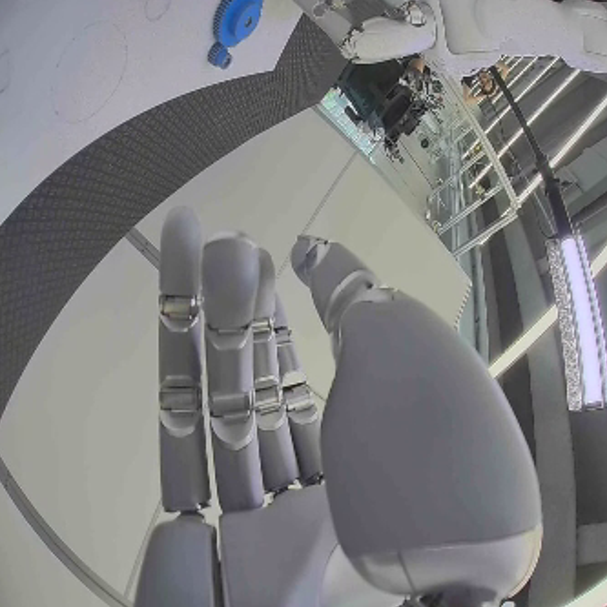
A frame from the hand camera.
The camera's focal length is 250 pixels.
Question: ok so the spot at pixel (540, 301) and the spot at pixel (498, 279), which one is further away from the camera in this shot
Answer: The spot at pixel (498, 279)

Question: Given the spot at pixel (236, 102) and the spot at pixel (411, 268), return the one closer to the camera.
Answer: The spot at pixel (236, 102)

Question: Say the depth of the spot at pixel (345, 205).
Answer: About 119.6cm

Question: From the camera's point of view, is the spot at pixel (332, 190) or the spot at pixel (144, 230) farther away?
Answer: The spot at pixel (332, 190)

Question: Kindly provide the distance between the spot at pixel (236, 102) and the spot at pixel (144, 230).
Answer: About 80.0cm

